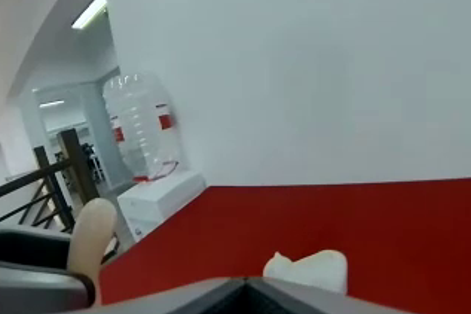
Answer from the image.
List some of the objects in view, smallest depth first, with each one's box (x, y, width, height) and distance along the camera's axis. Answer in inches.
white plastic object: [263, 250, 85, 45], 13.8 in
white plastic object: [103, 73, 77, 107], 31.7 in
white box: [117, 170, 90, 71], 32.5 in

